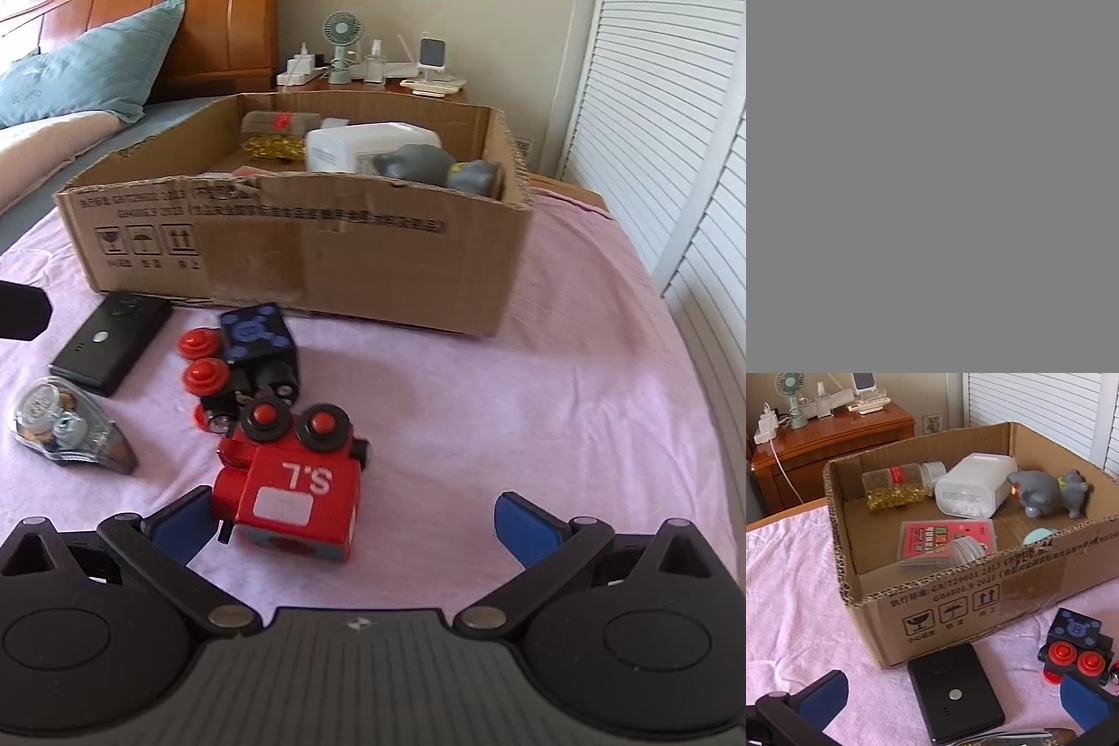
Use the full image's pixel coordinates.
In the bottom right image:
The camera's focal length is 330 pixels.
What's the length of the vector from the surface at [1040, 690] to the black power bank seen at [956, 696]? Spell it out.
six centimetres
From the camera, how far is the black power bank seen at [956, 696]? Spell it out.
twenty centimetres
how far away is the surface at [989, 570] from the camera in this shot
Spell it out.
twenty centimetres
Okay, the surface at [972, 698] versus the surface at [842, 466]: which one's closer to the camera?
the surface at [972, 698]
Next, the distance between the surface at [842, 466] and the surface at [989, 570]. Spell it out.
twenty-five centimetres
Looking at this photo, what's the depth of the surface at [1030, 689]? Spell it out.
twenty-one centimetres
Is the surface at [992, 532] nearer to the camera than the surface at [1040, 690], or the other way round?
the surface at [1040, 690]
